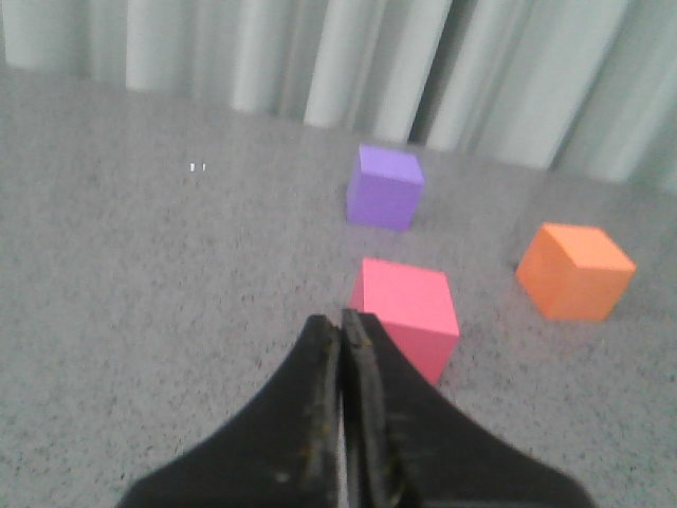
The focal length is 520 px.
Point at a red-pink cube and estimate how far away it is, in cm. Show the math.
Location: (409, 296)
Edge pixels: (364, 258), (455, 345)
Apparent size = √((455 − 364)² + (345 − 258)²) = 126 px
True size ≈ 8.2 cm
Distance from the camera = focal length × true size / apparent size = 520 × 8.2 / 126 = 33.8 cm
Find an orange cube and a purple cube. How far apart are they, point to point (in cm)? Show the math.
Orange cube: pixel (574, 272), depth ≈ 41.2 cm
Purple cube: pixel (386, 180), depth ≈ 47.0 cm
Gap across the image ≈ 16.3 cm
Depth gap = 47.0 − 41.2 = 5.8 cm
Distance = √(gap across the image² + depth gap²) = √(16.3² + 5.8²) = 17.3 cm
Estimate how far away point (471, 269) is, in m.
0.478
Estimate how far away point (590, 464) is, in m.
0.329
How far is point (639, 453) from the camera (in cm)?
34.3
